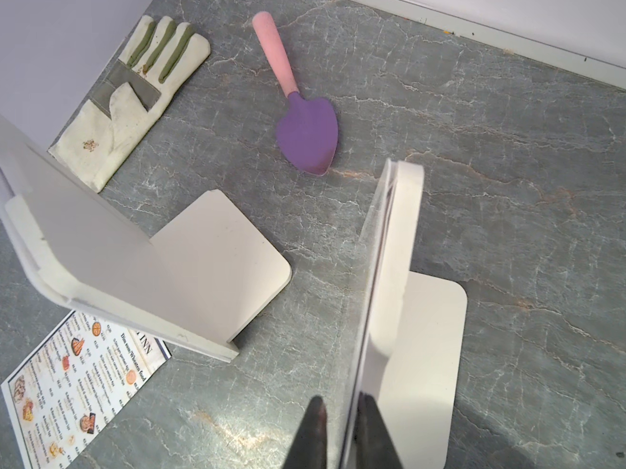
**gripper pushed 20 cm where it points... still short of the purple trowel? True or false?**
True.

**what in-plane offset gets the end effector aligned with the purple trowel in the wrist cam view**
Shift it 4 cm left and 3 cm up.

